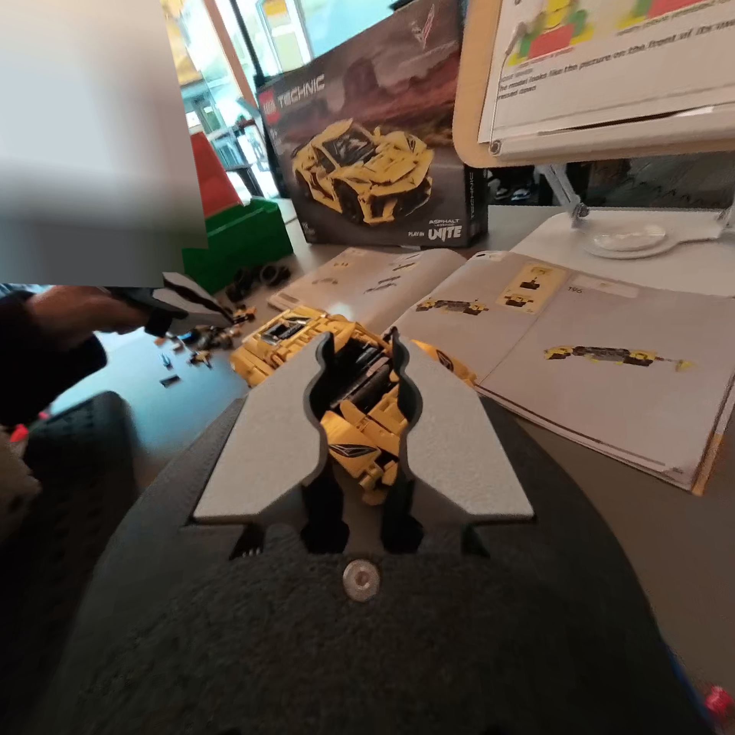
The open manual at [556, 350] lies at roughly 0.27 m from the camera.
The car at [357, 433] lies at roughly 0.21 m from the camera.
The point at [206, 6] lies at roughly 3.82 m from the camera.
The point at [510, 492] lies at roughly 0.07 m from the camera.
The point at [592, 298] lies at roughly 0.30 m from the camera.
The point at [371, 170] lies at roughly 0.48 m from the camera.
